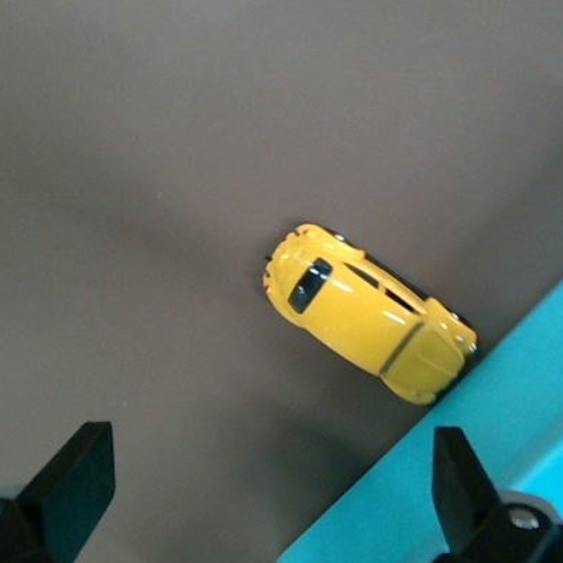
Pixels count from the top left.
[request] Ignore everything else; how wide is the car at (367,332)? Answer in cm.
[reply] 4.5 centimeters.
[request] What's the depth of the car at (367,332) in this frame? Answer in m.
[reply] 0.246 meters.
